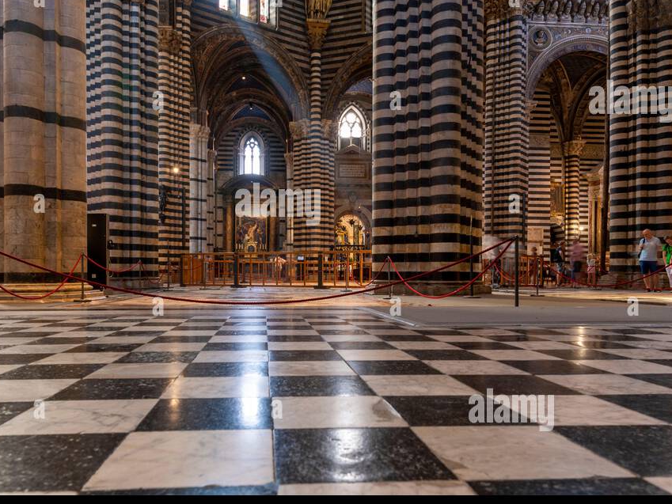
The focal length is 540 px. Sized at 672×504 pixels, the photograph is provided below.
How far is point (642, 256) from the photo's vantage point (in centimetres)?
1435

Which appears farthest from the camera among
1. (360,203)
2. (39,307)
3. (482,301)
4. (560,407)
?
(360,203)

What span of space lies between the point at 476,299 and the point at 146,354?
744 cm

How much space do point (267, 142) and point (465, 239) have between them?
30453 millimetres

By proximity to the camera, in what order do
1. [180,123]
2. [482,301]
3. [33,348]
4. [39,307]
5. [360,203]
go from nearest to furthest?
[33,348] → [39,307] → [482,301] → [180,123] → [360,203]

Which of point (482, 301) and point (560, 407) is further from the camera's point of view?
point (482, 301)

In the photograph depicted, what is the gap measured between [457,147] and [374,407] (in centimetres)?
982

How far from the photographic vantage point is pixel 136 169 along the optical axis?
1458 centimetres

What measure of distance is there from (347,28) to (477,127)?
19.2 metres

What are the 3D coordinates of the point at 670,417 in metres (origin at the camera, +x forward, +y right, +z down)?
(2.15, 1.23, 0.61)

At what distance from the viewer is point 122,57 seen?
1391cm

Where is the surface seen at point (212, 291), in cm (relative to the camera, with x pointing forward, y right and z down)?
(1321, -311, 99)

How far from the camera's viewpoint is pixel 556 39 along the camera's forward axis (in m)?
24.5

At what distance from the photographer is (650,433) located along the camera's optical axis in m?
1.90

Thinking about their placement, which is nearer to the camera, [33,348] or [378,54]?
[33,348]

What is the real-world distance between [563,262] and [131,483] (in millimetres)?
27709

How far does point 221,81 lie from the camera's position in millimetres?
29623

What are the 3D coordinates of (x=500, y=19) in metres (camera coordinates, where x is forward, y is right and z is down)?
(21.13, 6.22, -8.91)

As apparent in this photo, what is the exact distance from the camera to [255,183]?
3877 centimetres

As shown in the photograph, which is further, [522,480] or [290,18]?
[290,18]

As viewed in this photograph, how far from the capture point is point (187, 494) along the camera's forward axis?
48.5 inches

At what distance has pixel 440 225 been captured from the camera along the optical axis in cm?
1122
